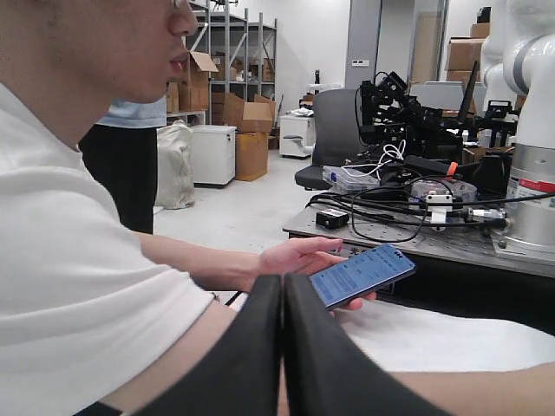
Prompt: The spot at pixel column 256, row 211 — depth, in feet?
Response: 10.4 feet

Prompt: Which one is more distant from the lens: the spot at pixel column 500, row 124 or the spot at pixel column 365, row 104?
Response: The spot at pixel column 500, row 124

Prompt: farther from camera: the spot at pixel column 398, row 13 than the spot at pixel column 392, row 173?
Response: Yes

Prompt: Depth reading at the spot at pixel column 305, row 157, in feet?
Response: 17.0 feet

